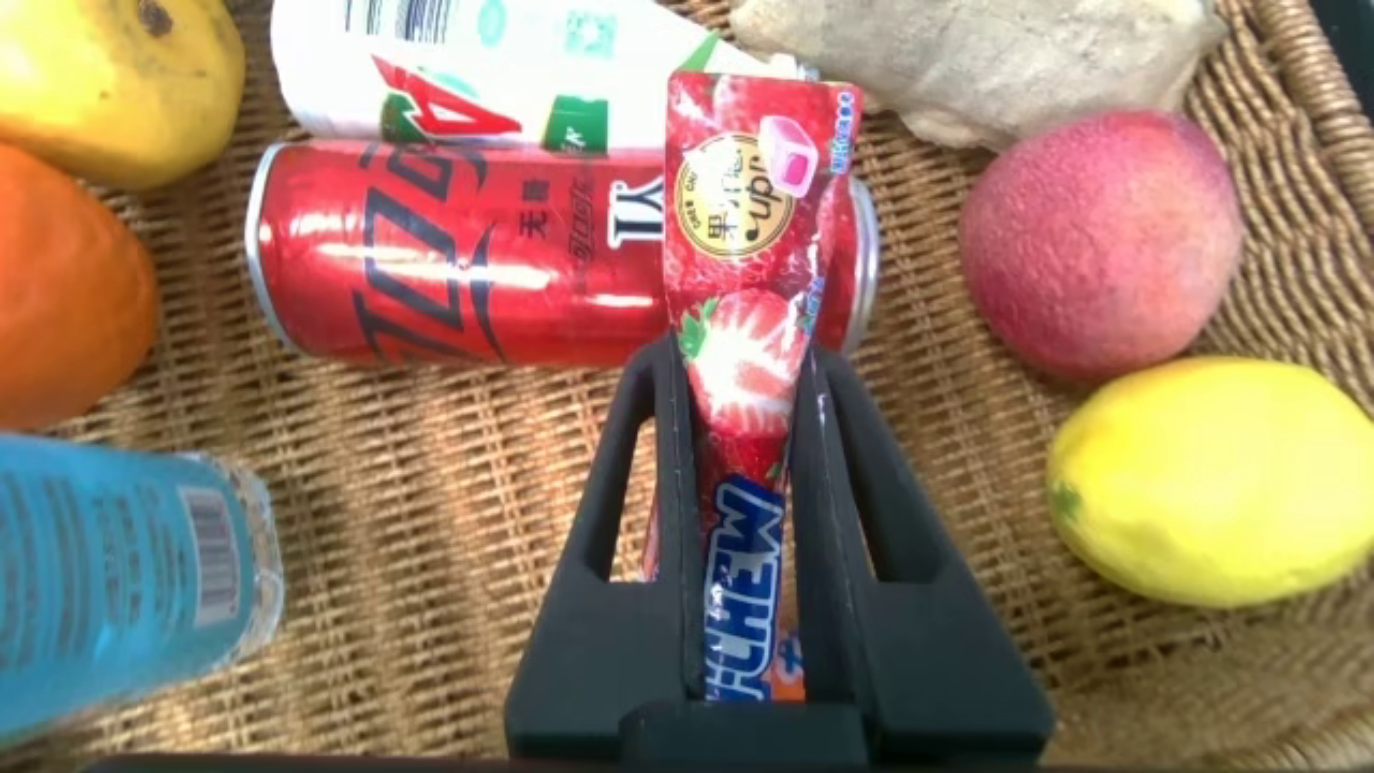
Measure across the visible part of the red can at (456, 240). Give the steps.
Real span ≈ 5.3 cm
Edges: (454, 361), (458, 147)
Span in the image = √((458 − 454)² + (361 − 147)²) = 214 px
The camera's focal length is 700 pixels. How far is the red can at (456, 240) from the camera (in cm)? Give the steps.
Distance from the camera = focal length × real span / span in the image = 700 × 5.3 / 214 = 17.3 cm
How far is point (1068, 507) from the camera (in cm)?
18.1
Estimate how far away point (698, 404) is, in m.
0.115
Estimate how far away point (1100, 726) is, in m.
0.180
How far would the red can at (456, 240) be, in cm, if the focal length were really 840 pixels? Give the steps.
Distance from the camera = focal length × real span / span in the image = 840 × 5.3 / 214 = 20.8 cm
